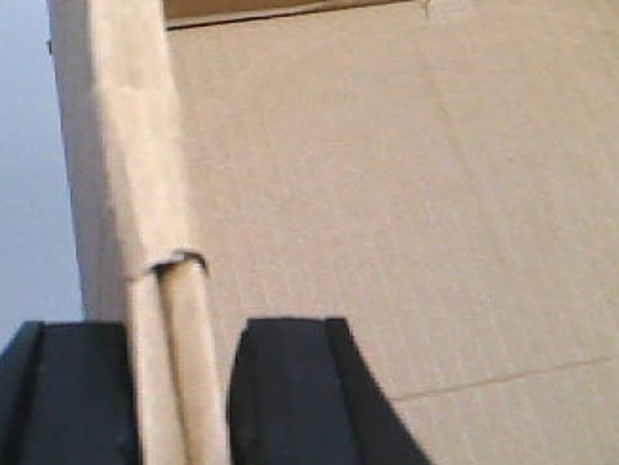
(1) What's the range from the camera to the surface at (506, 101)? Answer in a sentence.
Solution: The camera sees the surface at (506, 101) at a depth of 0.367 m.
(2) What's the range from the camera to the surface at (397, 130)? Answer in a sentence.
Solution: The camera sees the surface at (397, 130) at a depth of 0.351 m.
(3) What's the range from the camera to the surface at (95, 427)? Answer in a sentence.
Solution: The camera sees the surface at (95, 427) at a depth of 0.086 m.
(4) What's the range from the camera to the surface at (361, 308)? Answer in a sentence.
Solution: The camera sees the surface at (361, 308) at a depth of 0.319 m.
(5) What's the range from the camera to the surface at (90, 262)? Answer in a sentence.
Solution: The camera sees the surface at (90, 262) at a depth of 0.142 m.
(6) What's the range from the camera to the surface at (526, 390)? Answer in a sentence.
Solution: The camera sees the surface at (526, 390) at a depth of 0.324 m.
